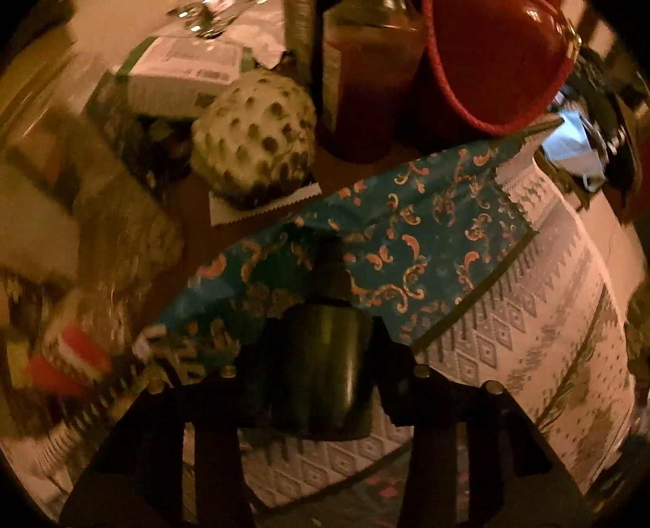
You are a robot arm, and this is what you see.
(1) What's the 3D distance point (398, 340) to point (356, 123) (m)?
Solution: approx. 0.123 m
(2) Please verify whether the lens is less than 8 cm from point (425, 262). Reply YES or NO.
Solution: NO
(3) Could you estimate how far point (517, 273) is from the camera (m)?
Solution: approx. 0.131 m
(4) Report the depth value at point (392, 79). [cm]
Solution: approx. 9.6 cm
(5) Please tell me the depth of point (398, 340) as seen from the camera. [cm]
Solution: approx. 12.8 cm
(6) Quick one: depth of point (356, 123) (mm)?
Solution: approx. 126 mm
